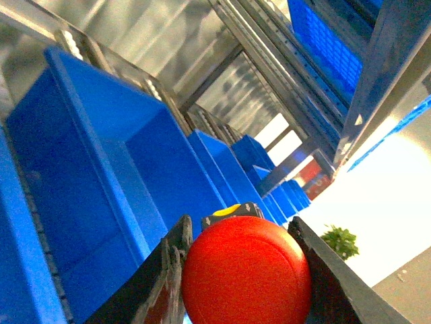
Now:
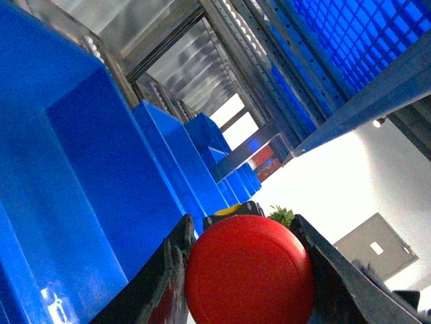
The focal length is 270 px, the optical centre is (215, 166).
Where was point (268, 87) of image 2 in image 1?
[303, 108]
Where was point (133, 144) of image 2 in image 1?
[190, 165]
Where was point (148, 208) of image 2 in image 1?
[203, 215]
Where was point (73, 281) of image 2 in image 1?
hidden
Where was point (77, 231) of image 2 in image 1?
[152, 233]
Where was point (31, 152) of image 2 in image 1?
[118, 175]
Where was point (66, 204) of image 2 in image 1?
[143, 213]
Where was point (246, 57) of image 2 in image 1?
[282, 84]
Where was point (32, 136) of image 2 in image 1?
[118, 163]
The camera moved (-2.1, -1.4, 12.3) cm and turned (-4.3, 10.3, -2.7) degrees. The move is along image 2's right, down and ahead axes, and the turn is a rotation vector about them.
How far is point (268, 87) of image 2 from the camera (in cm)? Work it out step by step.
Match in image 1: (303, 108)
Lens distortion: small
Without the rotation = (303, 108) rotated by (4.3, -10.3, 2.7) degrees = (256, 92)
Disparity in x = 256 - 268 = -12 px
Pixels from centre = 256 - 215 = 41 px
Depth = (focal length * move right - pixels from centre * move ahead) / disparity = (270 * (-2.1) - 41 * 12.3) / (-12) = (-567 - 504.3) / (-12) = -1071.3 / (-12) = 89.3 cm
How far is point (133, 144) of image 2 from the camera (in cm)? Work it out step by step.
Match in image 1: (190, 165)
Lens distortion: small
Without the rotation = (190, 165) rotated by (4.3, -10.3, 2.7) degrees = (140, 142)
Disparity in x = 140 - 133 = 7 px, too small to triangulate
Depth ~ 51.0 cm
